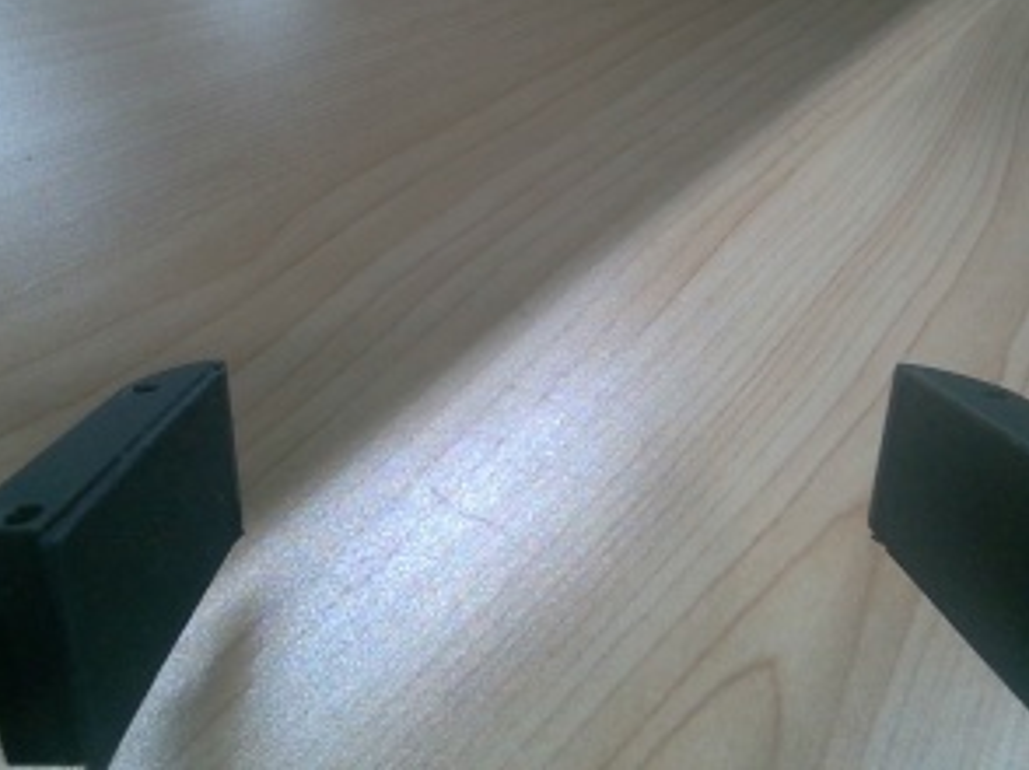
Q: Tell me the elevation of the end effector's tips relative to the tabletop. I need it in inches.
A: 1.1 inches.
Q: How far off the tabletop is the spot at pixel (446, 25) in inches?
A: 0.0 inches.
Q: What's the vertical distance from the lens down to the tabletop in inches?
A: 4.6 inches.
